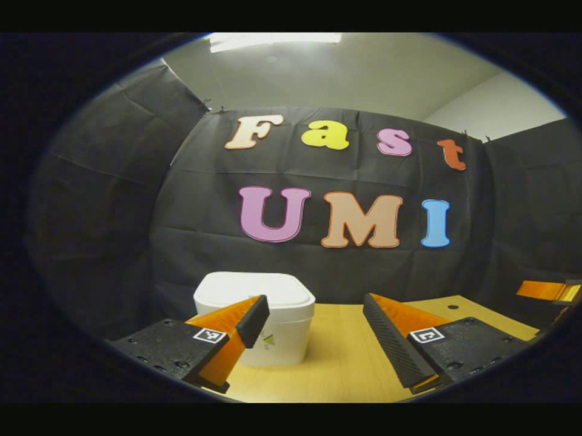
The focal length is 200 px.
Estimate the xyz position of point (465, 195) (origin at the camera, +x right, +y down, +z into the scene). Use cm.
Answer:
(85.0, -13.5, 64.8)

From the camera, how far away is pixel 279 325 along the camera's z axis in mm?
292

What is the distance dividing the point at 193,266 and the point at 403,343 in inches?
37.21

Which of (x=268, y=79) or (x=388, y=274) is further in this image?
(x=268, y=79)

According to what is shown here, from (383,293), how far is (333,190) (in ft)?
1.890

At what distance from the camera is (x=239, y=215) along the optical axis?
0.853 m

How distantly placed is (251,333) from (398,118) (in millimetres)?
1186

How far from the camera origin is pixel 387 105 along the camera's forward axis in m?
1.484

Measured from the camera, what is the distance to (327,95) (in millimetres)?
1507

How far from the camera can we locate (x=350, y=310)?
0.706m

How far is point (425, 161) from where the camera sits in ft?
2.430

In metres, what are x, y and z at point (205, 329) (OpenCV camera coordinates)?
(-0.047, 0.064, 0.076)

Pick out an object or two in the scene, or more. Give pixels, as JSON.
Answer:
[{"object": "bright ceiling light panel", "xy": [273, 39]}]

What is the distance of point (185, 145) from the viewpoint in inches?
37.48

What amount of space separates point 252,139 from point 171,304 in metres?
1.088

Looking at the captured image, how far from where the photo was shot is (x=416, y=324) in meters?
0.074

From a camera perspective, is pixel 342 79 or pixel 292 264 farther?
pixel 342 79

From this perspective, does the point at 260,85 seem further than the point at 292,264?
Yes
